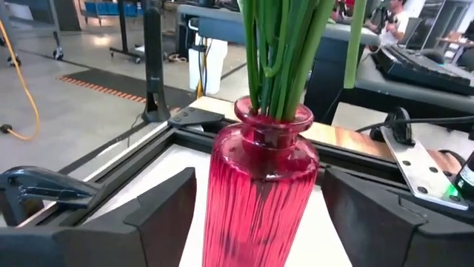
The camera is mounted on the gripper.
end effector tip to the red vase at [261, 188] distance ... 1.7 centimetres
